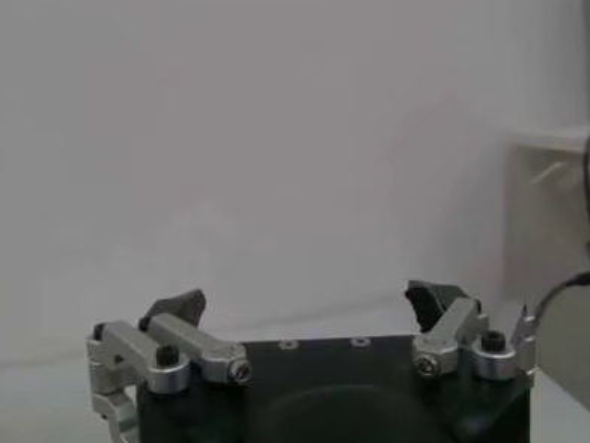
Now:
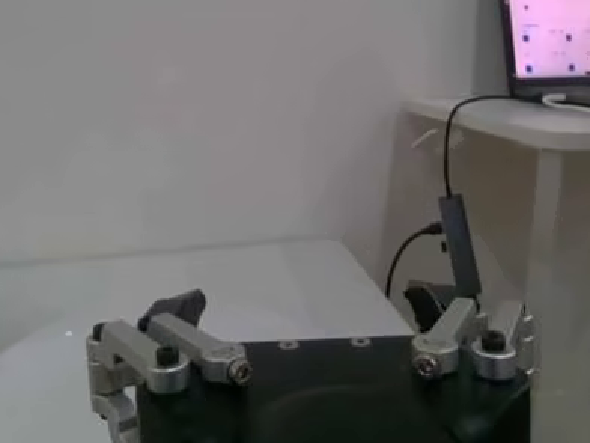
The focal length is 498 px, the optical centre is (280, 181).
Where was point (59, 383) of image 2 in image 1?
out of view
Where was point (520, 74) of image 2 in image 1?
out of view
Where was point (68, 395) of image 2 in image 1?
out of view
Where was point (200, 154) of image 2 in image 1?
[295, 216]
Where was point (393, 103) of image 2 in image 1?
[500, 138]
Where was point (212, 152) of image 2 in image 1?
[307, 213]
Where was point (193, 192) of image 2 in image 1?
[290, 258]
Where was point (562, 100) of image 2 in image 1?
out of view
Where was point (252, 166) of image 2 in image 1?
[351, 224]
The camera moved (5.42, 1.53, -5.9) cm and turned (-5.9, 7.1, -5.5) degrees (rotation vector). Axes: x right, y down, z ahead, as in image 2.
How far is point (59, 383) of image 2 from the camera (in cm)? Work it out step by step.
In image 1: out of view, so can't triangulate
Depth by eye ≈ 44.6 cm
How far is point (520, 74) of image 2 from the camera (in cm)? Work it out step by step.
In image 1: out of view, so can't triangulate
Depth by eye ≈ 71.8 cm
